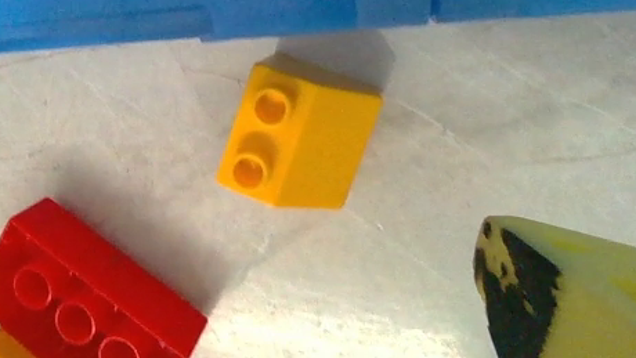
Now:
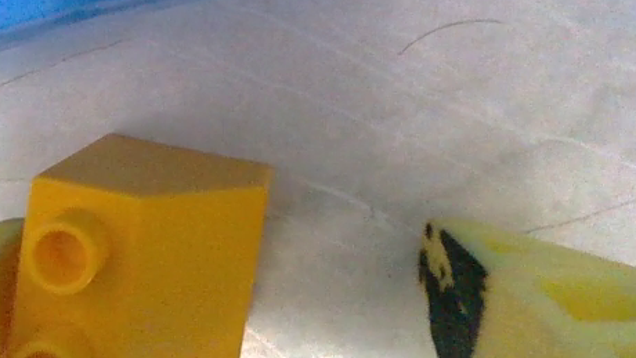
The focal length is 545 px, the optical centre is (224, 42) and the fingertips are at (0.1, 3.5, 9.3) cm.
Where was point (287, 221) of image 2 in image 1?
[387, 128]
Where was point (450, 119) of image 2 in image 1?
[509, 79]
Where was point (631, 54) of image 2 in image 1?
out of view
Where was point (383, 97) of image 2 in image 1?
[467, 57]
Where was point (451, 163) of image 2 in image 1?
[503, 107]
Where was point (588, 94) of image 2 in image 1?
[608, 78]
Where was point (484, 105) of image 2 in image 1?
[534, 74]
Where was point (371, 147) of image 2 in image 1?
[451, 88]
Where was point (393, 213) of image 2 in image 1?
[458, 134]
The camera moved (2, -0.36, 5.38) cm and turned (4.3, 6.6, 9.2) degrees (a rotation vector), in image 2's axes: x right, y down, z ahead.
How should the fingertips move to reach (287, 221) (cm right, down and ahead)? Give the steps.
Same point in image 1: (387, 128)
Lens distortion: small
With the camera's turn undone = (387, 128) rotated by (-4.3, -6.6, -9.2) degrees = (337, 145)
Parallax in y = 145 − 221 = -76 px
Pixels from centre = 145 − 42 = 103 px
Depth = (focal length × move down − pixels from centre × move ahead) ÷ parallax = (545 × (-0.36) − 103 × 5.38) ÷ (-76) = (-196.2 − 554.14) ÷ (-76) = -750.34 ÷ (-76) = 9.9 cm
Right of the camera = (x − centre x) × depth ÷ focal length = (287 − 224) × 9.9 ÷ 545 = 1.1 cm
Down from the camera = (y − centre y) × depth ÷ focal length = (221 − 42) × 9.9 ÷ 545 = 3.3 cm
From the fingertips = (right, down, depth) − fingertips = (1.1, 3.3, 9.9) − (0.1, 3.5, 9.3) = (1.0, -0.2, 0.6) cm
Would the fingertips close on that exact spot? maybe
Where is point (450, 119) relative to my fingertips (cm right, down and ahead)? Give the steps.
Same point in image 1: (509, 79)
Lens distortion: small
With the camera's turn undone = (509, 79) rotated by (-4.3, -6.6, -9.2) degrees = (440, 78)
Parallax in y = 78 − 119 = -41 px
Pixels from centre = 78 − 42 = 36 px
Depth = (focal length × move down − pixels from centre × move ahead) ÷ parallax = (545 × (-0.36) − 36 × 5.38) ÷ (-41) = (-196.2 − 193.68) ÷ (-41) = -389.88 ÷ (-41) = 9.5 cm
Right of the camera = (x − centre x) × depth ÷ focal length = (450 − 224) × 9.5 ÷ 545 = 3.9 cm
Down from the camera = (y − centre y) × depth ÷ focal length = (119 − 42) × 9.5 ÷ 545 = 1.3 cm
From the fingertips = (right, down, depth) − fingertips = (3.9, 1.3, 9.5) − (0.1, 3.5, 9.3) = (3.8, -2.2, 0.2) cm
Would the fingertips close on that exact spot? maybe
